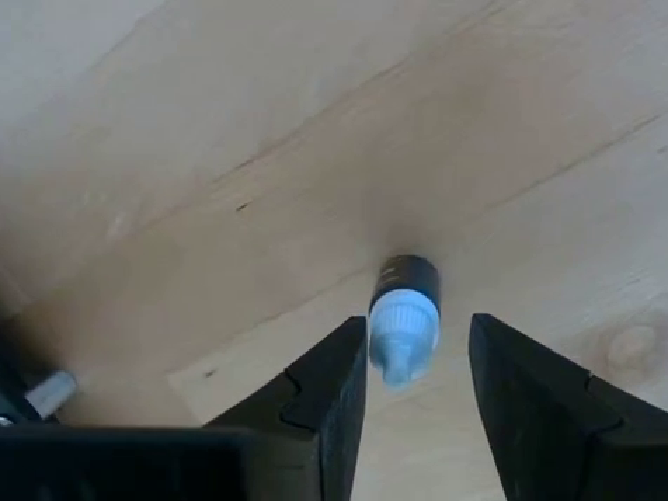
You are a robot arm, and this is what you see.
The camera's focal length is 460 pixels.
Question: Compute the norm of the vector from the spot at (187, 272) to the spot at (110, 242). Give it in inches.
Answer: Around 1.1 inches

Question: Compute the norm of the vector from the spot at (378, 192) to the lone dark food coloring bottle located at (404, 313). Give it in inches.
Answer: Around 1.6 inches

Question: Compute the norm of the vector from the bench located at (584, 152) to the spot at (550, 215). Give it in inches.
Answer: Around 0.7 inches

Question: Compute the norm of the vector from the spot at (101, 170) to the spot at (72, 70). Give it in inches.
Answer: Around 1.2 inches

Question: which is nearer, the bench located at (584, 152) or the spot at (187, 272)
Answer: The bench located at (584, 152)

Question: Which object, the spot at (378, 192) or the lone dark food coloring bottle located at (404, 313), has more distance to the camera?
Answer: The spot at (378, 192)

